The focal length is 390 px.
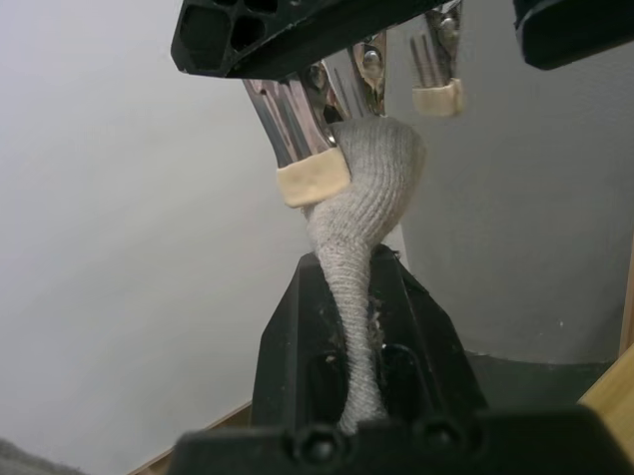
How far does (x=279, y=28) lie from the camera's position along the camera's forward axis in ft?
0.23

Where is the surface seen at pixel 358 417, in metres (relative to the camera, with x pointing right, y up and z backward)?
(0.007, -0.029, -0.063)

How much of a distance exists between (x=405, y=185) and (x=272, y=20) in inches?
1.76

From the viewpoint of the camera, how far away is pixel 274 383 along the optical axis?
0.06m

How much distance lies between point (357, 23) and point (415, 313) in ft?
0.17

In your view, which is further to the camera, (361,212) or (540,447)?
(361,212)

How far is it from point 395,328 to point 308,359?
0.02 metres

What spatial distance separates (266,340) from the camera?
68mm

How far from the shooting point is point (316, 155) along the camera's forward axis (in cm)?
8.6

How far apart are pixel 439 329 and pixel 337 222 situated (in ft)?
0.10

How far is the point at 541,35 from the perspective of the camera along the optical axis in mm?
80

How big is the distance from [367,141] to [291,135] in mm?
19

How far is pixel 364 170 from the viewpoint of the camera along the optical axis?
8.9 centimetres

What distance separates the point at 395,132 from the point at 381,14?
2.9 cm

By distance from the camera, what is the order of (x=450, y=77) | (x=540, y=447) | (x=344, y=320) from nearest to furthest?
(x=540, y=447) → (x=344, y=320) → (x=450, y=77)

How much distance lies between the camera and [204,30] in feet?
0.24

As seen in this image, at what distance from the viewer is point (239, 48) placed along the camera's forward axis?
7.5cm

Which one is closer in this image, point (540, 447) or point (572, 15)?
point (540, 447)

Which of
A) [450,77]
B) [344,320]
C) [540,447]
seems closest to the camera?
[540,447]

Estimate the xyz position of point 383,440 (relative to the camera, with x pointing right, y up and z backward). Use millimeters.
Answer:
(9, -27, -52)

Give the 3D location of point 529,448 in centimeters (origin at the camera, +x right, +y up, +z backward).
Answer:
(2.6, -2.6, -4.7)

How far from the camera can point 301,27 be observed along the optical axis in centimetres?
6.8

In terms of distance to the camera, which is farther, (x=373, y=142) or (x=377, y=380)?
(x=373, y=142)
